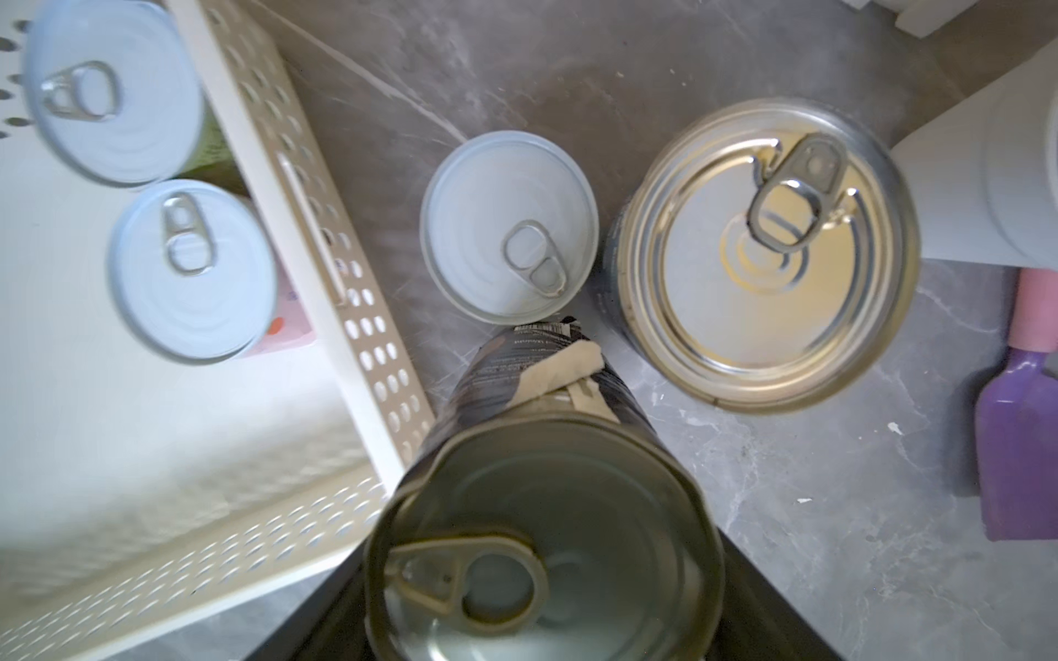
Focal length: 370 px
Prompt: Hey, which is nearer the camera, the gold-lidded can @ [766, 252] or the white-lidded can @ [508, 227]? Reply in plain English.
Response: The gold-lidded can is closest.

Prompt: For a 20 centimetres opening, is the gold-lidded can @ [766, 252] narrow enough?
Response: Yes

